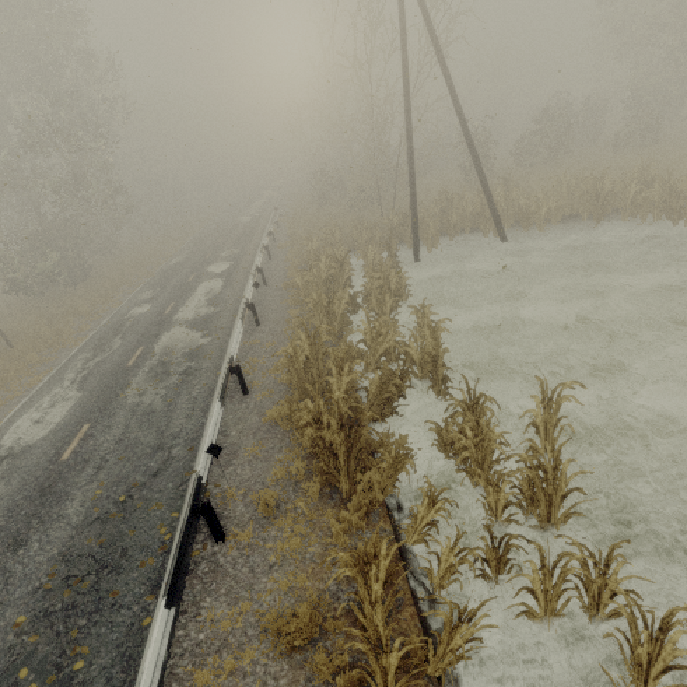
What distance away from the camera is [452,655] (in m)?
5.16

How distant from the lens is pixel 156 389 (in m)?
12.8

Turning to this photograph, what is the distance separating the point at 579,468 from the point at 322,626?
5476 mm

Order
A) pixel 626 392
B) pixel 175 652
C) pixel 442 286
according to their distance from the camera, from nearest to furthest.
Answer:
1. pixel 175 652
2. pixel 626 392
3. pixel 442 286

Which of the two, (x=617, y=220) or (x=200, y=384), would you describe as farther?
(x=617, y=220)

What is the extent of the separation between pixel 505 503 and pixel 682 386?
546cm

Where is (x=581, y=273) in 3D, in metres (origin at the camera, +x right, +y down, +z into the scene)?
(7.92, -2.31, 16.05)

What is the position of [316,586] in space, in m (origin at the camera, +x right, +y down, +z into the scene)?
(-0.41, 3.59, 6.41)

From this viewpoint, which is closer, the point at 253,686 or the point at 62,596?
the point at 253,686

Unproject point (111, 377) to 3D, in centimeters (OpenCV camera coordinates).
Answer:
(-777, 113, 1423)

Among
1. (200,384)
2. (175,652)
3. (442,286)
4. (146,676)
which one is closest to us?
(146,676)

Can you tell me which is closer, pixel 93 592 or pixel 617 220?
pixel 93 592

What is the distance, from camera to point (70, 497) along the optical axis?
886 centimetres

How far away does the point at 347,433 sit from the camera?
7377mm

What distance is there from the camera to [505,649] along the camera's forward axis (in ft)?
19.1

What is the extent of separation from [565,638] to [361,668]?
106 inches

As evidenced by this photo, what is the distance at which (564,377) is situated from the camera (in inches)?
435

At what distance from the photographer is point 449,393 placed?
34.2 ft

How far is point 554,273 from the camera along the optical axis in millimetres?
16511

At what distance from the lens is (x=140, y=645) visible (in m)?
5.79

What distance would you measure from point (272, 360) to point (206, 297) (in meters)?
8.51

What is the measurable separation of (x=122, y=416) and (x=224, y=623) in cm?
742
